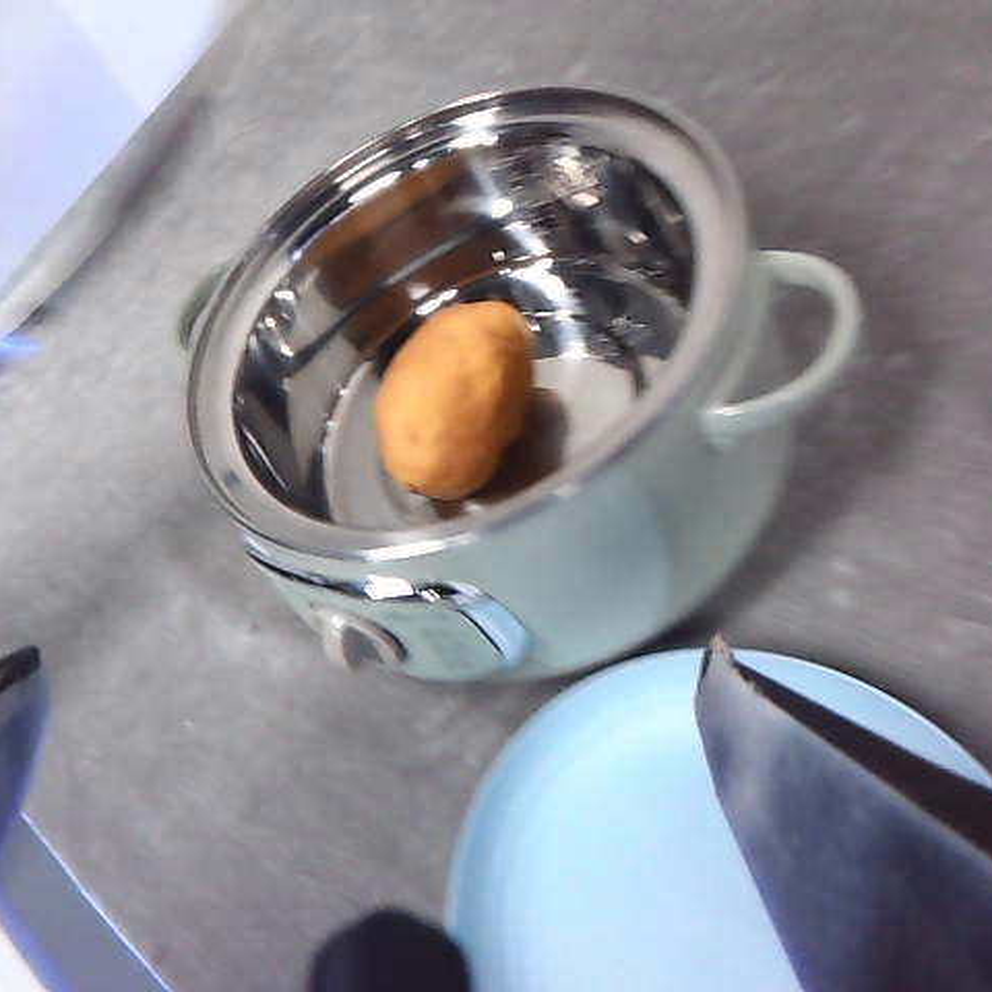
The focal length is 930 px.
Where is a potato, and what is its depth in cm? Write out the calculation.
Location: (453, 399)
Opposite edges: (395, 483), (519, 312)
Apparent span = sqrt((519 - 395)^2 + (483 - 312)^2) = 211 px
Real span: about 9.2 cm
Depth = focal length * real span / apparent span = 930 * 9.2 / 211 = 40.5 cm
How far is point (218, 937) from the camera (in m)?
0.42
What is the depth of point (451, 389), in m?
0.39
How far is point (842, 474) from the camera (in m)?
0.40
